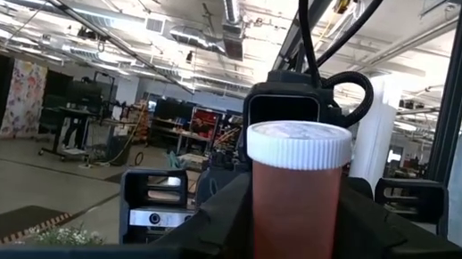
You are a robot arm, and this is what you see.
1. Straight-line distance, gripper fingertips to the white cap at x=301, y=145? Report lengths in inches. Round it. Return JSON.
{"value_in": 2}
